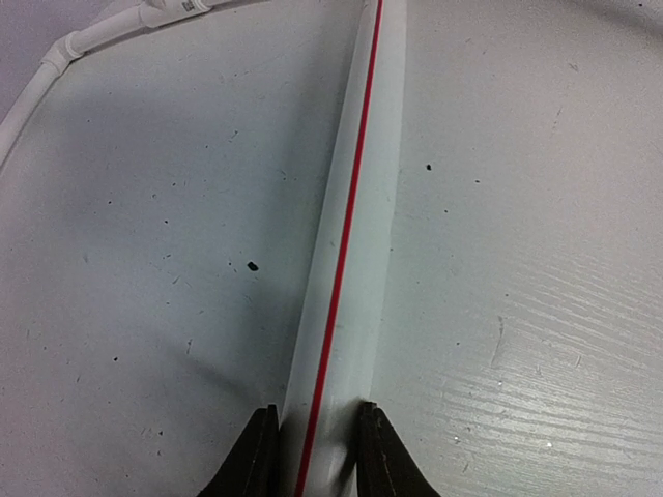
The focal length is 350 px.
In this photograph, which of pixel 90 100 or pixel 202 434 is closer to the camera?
pixel 202 434

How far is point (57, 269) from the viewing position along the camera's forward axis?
0.16 meters

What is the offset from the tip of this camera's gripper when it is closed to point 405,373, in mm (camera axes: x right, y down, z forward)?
(25, -11, 9)

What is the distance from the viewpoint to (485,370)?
0.10 meters

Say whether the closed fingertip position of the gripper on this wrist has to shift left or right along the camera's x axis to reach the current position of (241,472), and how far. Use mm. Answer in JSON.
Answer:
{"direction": "left", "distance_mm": 18}

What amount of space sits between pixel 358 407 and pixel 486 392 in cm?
4.0

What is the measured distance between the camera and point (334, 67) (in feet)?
0.53

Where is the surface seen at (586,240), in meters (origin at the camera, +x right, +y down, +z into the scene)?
(0.095, 0.000, 0.103)

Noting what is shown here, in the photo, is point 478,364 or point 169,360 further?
point 169,360

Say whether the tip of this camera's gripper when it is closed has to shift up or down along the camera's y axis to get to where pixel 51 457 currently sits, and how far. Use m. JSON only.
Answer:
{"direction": "down", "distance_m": 0.055}

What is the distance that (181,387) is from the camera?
0.382 ft

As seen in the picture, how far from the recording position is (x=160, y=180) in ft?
0.52

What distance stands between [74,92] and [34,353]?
0.745 ft

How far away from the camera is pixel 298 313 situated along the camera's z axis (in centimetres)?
11.7

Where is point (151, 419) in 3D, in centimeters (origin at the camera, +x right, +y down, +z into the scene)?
(-6.6, 6.9, 11.4)

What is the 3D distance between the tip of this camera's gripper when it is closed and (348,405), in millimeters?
9

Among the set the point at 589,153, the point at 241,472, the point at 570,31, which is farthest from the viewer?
the point at 570,31

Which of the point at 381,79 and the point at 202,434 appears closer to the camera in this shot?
the point at 202,434

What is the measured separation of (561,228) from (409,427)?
86mm

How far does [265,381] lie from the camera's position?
0.11m

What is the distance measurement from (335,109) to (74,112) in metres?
0.23

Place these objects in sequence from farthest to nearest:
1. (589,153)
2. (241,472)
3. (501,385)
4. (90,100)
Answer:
(90,100) > (589,153) > (501,385) > (241,472)

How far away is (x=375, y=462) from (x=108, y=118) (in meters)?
0.24

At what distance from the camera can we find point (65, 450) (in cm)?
11.6

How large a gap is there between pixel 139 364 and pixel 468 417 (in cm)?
12.3

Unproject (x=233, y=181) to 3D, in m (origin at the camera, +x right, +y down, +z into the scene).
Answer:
(-0.038, -0.026, 0.147)

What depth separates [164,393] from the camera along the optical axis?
0.12 metres
